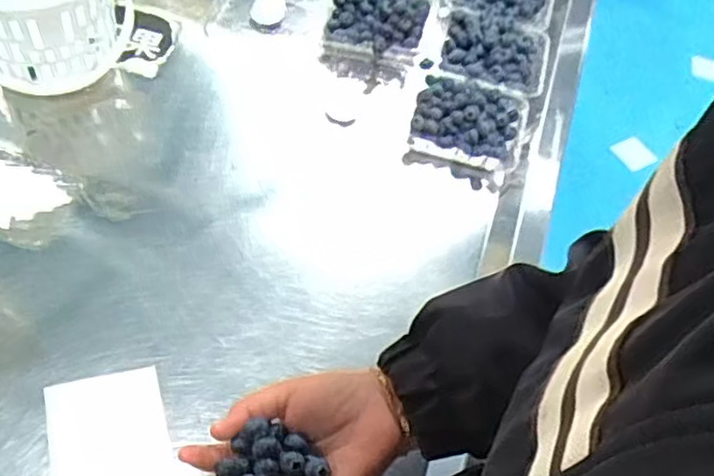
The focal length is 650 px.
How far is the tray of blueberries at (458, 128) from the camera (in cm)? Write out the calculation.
Edges: (412, 110), (520, 139)
Real size: about 11.5 cm
Size in the image = sqrt((520 - 412)^2 + (139 - 110)^2) = 112 px
Distance from the camera = focal length * real size / size in the image = 650 * 11.5 / 112 = 66.7 cm
